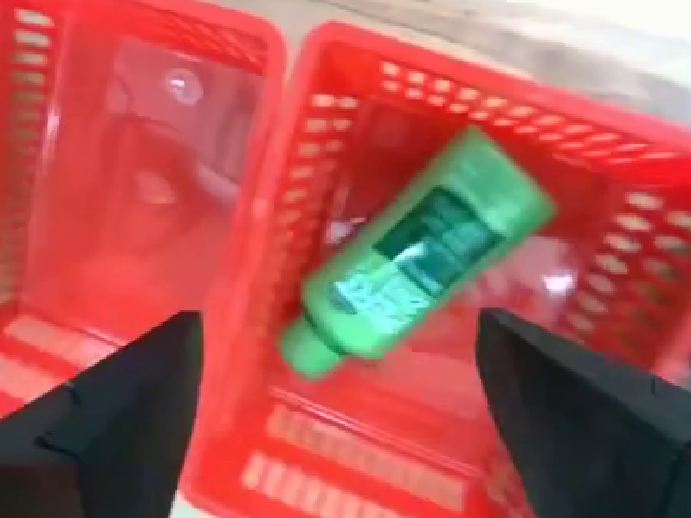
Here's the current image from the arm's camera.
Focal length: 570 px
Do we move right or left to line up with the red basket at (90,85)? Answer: left
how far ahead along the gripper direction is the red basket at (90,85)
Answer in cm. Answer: 12.6 cm
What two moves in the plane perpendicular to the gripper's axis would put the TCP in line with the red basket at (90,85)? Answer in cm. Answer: left: 8.9 cm / up: 3.7 cm
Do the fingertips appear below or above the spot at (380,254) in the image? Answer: below
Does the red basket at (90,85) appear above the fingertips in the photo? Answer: yes
